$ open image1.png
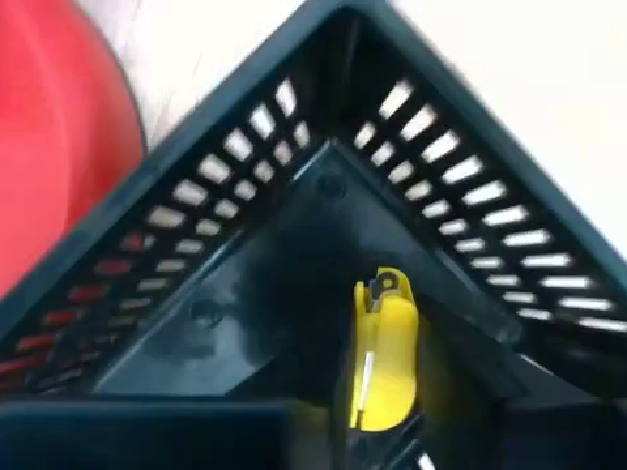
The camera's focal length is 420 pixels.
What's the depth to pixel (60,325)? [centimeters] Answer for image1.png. 8.8 cm.
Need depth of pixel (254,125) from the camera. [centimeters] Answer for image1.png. 8.5 cm.
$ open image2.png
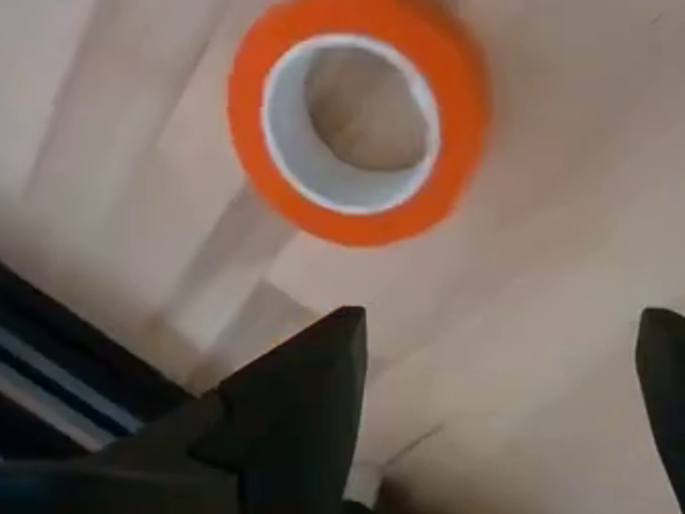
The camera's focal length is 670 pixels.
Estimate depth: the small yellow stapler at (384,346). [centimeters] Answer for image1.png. 9.5 cm.
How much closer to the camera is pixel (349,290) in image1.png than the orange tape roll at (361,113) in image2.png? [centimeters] 4.7 cm.
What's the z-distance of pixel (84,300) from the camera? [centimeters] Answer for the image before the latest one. 8.8 cm.
